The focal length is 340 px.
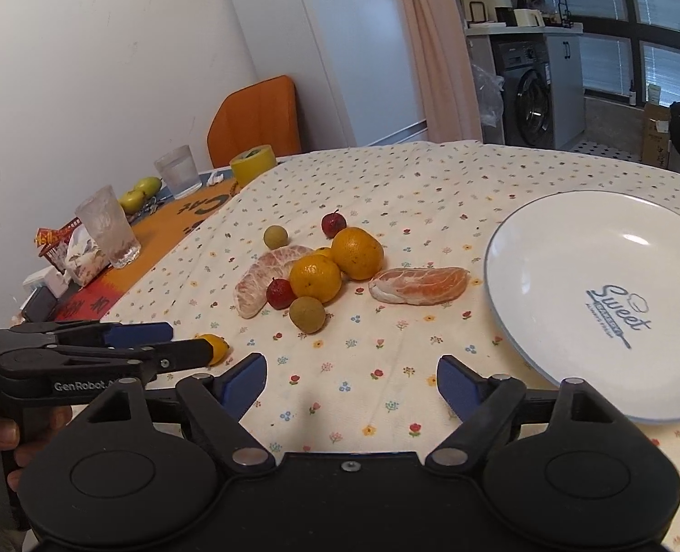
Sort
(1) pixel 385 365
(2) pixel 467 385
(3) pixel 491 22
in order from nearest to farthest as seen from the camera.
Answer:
(2) pixel 467 385
(1) pixel 385 365
(3) pixel 491 22

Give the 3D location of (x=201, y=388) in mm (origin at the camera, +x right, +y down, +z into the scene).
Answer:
(-38, 31, 84)

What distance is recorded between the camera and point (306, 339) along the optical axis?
0.810ft

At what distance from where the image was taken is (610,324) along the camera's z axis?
166 millimetres

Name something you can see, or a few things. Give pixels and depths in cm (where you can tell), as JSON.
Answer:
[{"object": "kumquat", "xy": [216, 346]}, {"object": "plate", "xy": [569, 341], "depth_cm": 17.0}]

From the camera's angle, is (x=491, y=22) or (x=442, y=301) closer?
(x=442, y=301)

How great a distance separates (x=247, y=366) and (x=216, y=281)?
25.3 cm

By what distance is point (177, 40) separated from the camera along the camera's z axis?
0.98 meters

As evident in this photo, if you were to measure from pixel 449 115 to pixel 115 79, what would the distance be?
4.160ft

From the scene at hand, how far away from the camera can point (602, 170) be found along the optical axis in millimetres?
313

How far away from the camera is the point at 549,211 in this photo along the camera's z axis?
8.93 inches

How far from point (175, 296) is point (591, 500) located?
38.5cm

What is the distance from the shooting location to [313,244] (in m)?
0.35

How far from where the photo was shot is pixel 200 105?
45.54 inches

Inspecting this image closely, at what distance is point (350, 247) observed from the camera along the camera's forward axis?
26.1 cm

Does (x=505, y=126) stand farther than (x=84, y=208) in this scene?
Yes

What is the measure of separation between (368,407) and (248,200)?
0.36 meters

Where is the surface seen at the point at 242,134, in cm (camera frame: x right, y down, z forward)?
(-37.6, -53.9, 118.1)
